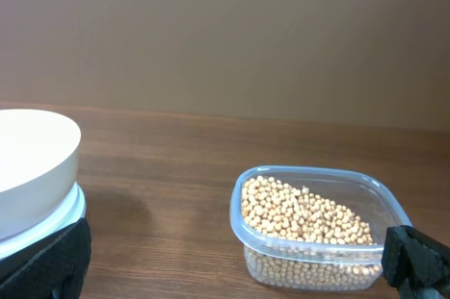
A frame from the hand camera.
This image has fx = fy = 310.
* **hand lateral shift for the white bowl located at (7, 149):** 10.6 in left
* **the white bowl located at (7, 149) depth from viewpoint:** 13.8 in
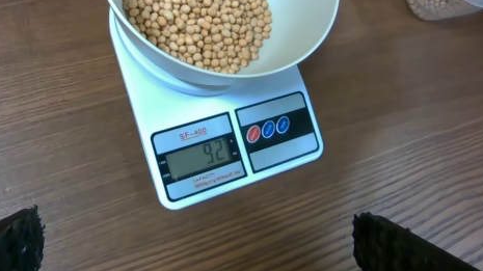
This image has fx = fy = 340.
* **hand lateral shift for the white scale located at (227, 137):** 0.7 in right
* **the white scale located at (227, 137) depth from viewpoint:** 10.9 in
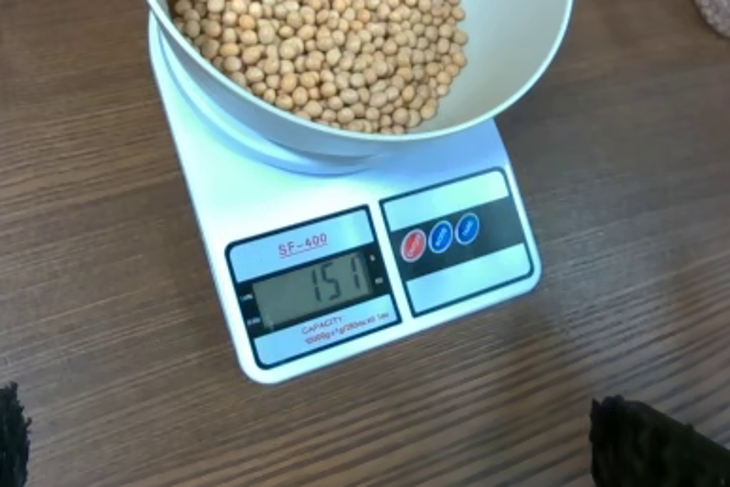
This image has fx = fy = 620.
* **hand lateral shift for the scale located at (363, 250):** 0.7 in right
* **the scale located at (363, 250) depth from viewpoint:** 10.8 in
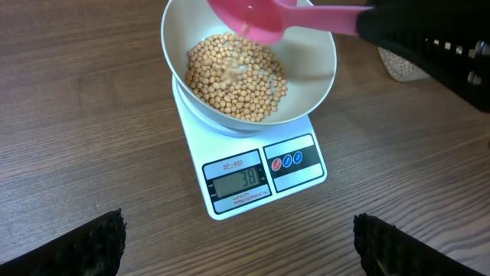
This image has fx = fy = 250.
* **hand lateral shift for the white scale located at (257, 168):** 0.5 in right
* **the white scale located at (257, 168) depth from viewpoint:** 11.1 in
